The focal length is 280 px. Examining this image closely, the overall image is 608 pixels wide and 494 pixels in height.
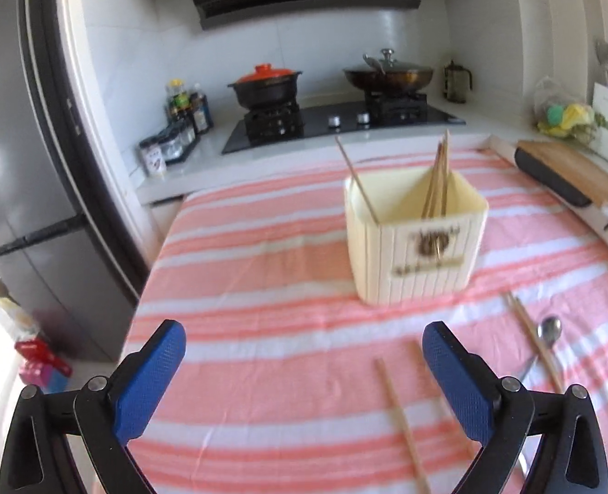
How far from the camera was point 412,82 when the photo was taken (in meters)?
0.73

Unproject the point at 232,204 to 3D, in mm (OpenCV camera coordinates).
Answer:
(-156, -92, 604)

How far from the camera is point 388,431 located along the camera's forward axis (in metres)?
0.22

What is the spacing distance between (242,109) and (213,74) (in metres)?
0.20

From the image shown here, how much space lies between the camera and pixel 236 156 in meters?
0.71

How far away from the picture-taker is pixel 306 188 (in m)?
0.61

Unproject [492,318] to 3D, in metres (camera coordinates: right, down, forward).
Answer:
(0.237, 0.091, 0.294)

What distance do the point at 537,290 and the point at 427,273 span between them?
0.19 m

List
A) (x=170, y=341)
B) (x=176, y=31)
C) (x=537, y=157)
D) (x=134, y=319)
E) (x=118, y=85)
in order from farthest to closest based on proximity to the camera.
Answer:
(x=176, y=31)
(x=118, y=85)
(x=537, y=157)
(x=134, y=319)
(x=170, y=341)

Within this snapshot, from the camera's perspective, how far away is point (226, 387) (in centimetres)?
28.4

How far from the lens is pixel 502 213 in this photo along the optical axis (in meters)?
0.44

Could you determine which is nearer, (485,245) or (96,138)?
(485,245)

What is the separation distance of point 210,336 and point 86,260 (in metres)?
0.69

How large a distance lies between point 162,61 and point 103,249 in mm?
767

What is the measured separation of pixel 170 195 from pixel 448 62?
50.56 inches

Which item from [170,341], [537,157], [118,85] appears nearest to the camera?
[170,341]

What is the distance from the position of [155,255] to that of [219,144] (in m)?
0.40

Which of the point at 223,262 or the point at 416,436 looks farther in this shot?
the point at 223,262

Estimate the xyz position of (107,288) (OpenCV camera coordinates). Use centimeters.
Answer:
(-67.1, 14.6, 79.5)

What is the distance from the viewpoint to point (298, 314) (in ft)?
1.16

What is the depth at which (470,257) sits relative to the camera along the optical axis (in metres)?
0.30

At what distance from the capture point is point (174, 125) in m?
0.81

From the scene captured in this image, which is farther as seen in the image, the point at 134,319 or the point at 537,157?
the point at 537,157
